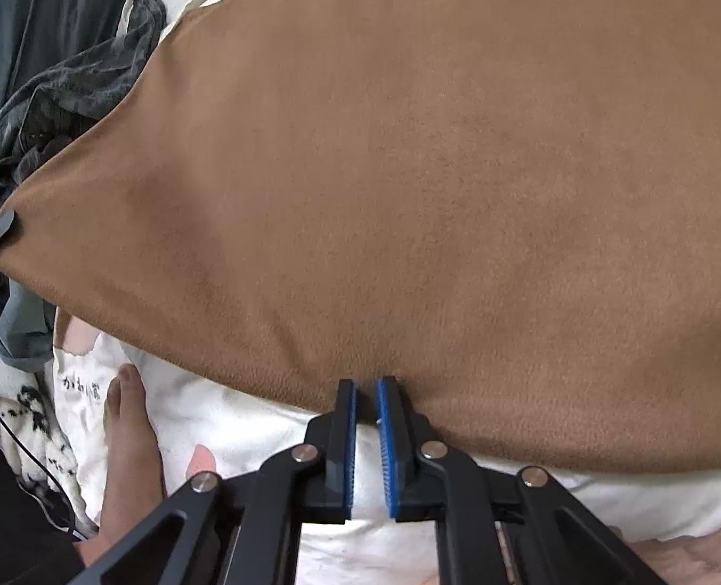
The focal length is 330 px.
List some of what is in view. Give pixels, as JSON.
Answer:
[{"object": "dark grey clothes", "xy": [58, 101]}]

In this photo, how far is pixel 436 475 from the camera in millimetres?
71

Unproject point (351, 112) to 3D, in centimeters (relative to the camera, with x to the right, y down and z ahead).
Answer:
(-0.5, -9.3, 15.1)

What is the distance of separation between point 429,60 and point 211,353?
192 mm

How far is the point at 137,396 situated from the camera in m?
0.174

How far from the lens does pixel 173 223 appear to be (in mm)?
171

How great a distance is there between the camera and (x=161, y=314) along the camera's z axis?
15.5 cm

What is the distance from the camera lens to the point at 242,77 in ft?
0.601

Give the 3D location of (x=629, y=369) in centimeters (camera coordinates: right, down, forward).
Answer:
(10.6, 2.9, 9.5)

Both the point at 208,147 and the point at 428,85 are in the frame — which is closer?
the point at 428,85

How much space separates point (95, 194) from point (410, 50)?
27.4 cm

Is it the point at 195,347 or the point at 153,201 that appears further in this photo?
the point at 153,201

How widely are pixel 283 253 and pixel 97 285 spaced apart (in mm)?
154

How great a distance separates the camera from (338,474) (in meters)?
0.072

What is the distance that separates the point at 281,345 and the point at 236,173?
3.93 inches

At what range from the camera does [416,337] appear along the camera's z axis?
0.400 feet

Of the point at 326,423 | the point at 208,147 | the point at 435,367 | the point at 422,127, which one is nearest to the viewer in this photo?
the point at 326,423

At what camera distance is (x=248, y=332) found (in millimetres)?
141
